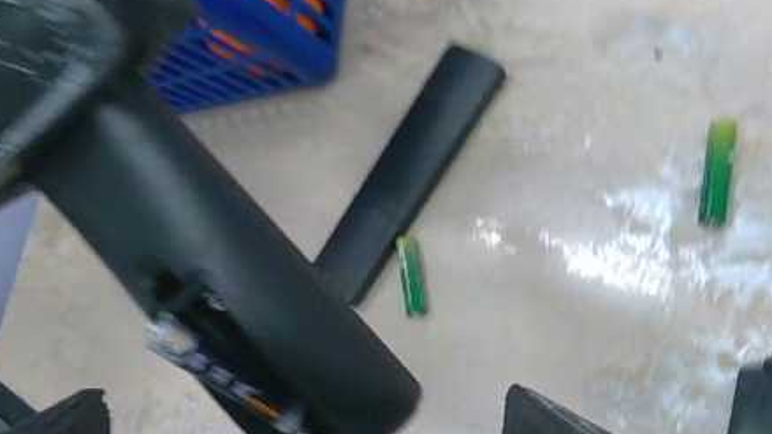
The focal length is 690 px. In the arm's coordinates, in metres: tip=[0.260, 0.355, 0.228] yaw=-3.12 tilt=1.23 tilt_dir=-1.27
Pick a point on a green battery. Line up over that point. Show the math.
Green battery: pixel (725, 130)
Going straight down, the gripper lands at: (341, 411)
Error right in the picture: about 0.071 m
Error up in the picture: about 0.129 m
Picture right, in the arm's axes = (cos(yaw), sin(yaw)) = (cos(-3.12), sin(-3.12)) = (-1.000, -0.022)
Picture up, in the arm's axes = (-sin(yaw), cos(yaw)) = (0.022, -1.000)
Move = error right * picture right + error up * picture up = 0.071 * (-1.000, -0.022) + 0.129 * (0.022, -1.000) = (-0.068, -0.131) m
New position = tip + move = (0.260, 0.355) + (-0.068, -0.131) = (0.192, 0.224) m
Distance to move = sqrt((-0.068)^2 + (-0.131)^2) = 0.148 m
Lined up to begin with (within 0.02 m)? 0.148 >= 0.02, so no
